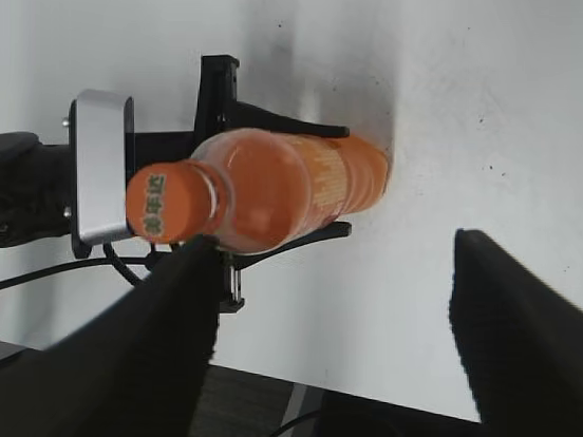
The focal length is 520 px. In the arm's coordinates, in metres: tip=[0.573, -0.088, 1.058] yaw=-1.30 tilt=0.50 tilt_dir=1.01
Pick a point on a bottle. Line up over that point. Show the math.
Bottle: pixel (255, 188)
Spot straight below the gripper: (459, 173)
Gap right in the picture ~ -0.061 m
Gap up in the picture ~ 0.010 m (measured parallel to the ground, though from here the point appears below the landing spot)
Picture right, in the arm's axes = (cos(yaw), sin(yaw)) = (cos(-1.30), sin(-1.30)) = (0.267, -0.964)
Picture up, in the arm's axes = (-sin(yaw), cos(yaw)) = (0.964, 0.267)
Move = gap right * picture right + gap up * picture up = -0.061 * (0.267, -0.964) + 0.010 * (0.964, 0.267) = (-0.007, 0.061) m
New position = tip + move = (0.573, -0.088) + (-0.007, 0.061) = (0.566, -0.027) m
Distance to move = sqrt((-0.007)**2 + 0.061**2) = 0.061 m
Lined up before moving (within 0.02 m)? 0.061 >= 0.02, so no
